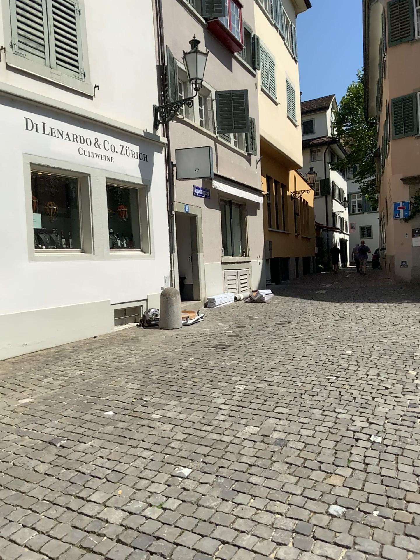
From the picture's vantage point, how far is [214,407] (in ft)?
13.4

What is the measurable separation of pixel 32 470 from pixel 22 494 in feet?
0.93

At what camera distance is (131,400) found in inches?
172

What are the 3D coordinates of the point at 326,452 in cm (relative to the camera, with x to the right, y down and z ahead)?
(77, 117, 312)

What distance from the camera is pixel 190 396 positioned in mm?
4449

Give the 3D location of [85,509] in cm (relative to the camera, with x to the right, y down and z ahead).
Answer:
(-68, 125, 252)

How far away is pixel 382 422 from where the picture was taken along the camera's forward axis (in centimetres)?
363

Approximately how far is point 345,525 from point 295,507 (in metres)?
0.27

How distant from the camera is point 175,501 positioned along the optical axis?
102 inches

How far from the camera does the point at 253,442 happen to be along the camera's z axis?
3.32 meters

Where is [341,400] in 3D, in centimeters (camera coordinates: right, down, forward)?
(116, 108, 413)

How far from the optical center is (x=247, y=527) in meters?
2.35

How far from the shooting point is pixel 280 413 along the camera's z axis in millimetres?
3857

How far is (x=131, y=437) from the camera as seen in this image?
3.45m
